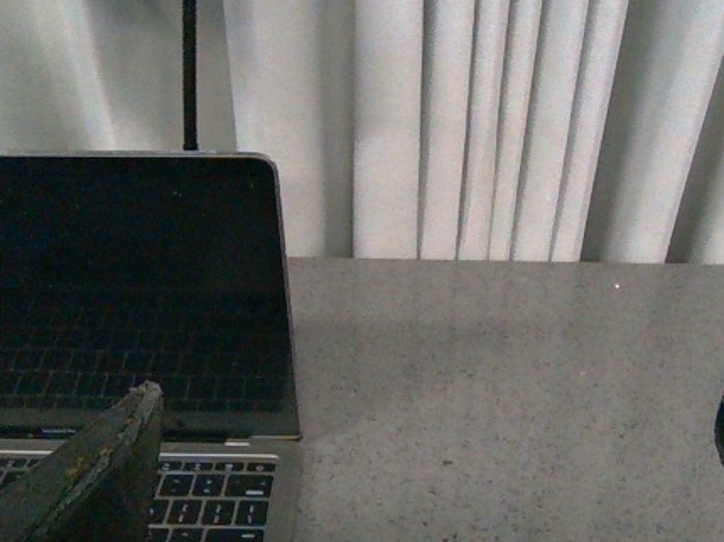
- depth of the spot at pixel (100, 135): 58.1 cm
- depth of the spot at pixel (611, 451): 43.0 cm
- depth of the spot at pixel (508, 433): 44.5 cm
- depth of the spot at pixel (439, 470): 41.9 cm
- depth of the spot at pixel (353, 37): 55.4 cm
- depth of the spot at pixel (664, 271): 61.2 cm
